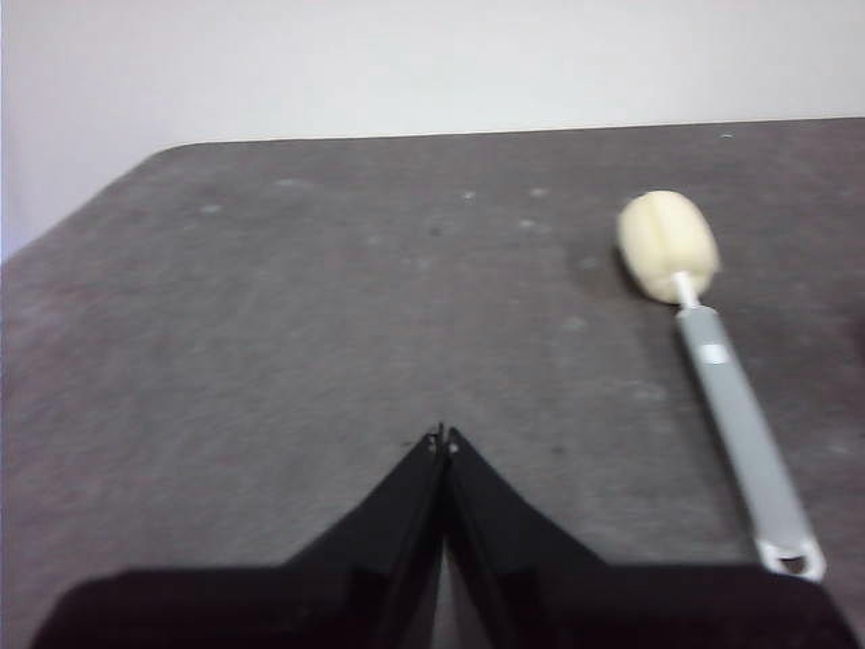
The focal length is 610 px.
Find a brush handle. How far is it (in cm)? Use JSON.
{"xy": [781, 530], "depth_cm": 23.6}
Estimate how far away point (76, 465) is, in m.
0.298
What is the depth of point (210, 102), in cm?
71.5
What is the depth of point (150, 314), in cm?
41.6
